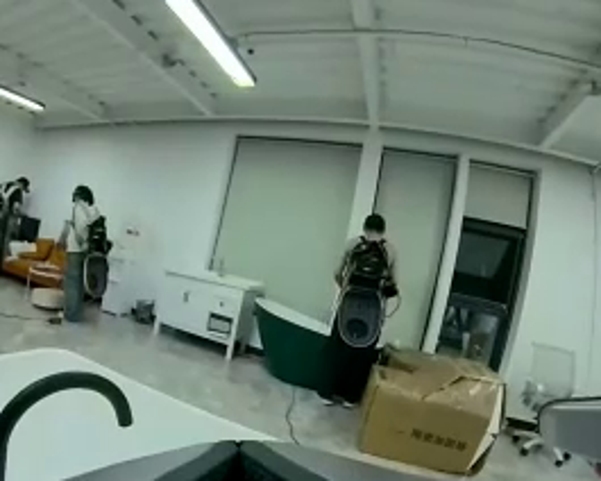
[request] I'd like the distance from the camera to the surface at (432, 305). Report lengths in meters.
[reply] 3.501 meters.
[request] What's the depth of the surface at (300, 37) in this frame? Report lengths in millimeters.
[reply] 2529 millimeters.
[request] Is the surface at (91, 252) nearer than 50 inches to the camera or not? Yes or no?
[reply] No.
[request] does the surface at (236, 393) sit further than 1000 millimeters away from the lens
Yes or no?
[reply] Yes.
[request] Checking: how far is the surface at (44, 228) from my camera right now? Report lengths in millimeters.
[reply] 4616 millimeters.
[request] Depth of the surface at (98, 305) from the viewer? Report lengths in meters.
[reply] 4.046 meters.
